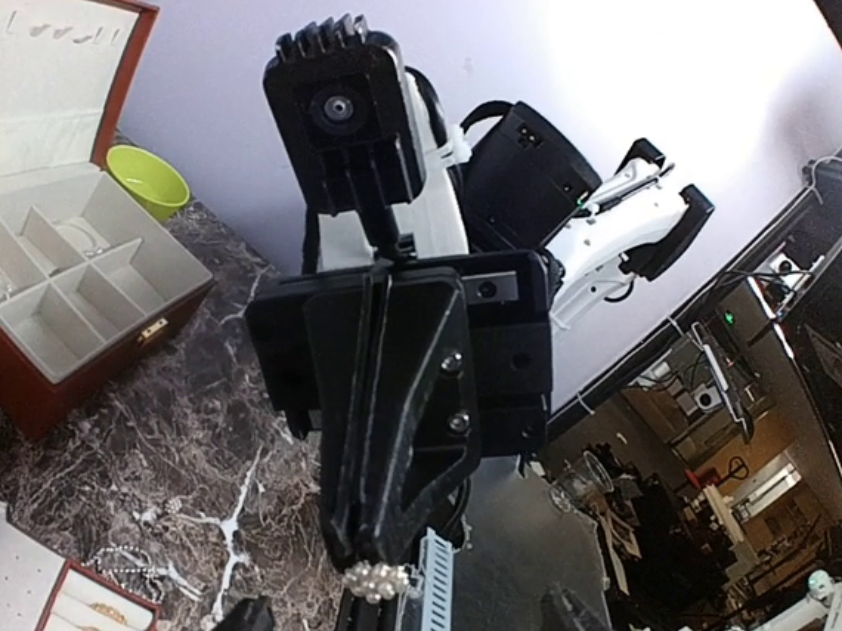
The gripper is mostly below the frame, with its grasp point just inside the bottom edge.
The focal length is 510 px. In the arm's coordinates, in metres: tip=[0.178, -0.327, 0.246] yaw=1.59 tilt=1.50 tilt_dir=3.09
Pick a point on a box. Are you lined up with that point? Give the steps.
Box: at (76, 280)
Where the gripper would land, going straight down: below the picture
Offset right in the picture ≈ -0.180 m
Offset up in the picture ≈ 0.295 m
Picture right, in the arm's axes = (cos(yaw), sin(yaw)) = (cos(1.59), sin(1.59)) = (-0.019, 1.000)
Picture up, in the arm's axes = (-sin(yaw), cos(yaw)) = (-1.000, -0.019)
Move = offset right × picture right + offset up × picture up = -0.180 × (-0.019, 1.000) + 0.295 × (-1.000, -0.019) = (-0.292, -0.186) m
Target = tip + move = (0.178, -0.327) + (-0.292, -0.186) = (-0.114, -0.513) m
Length of the move = √((-0.292)² + (-0.186)²) = 0.346 m
Lined up (within 0.02 m)? 0.346 ≥ 0.02, so no
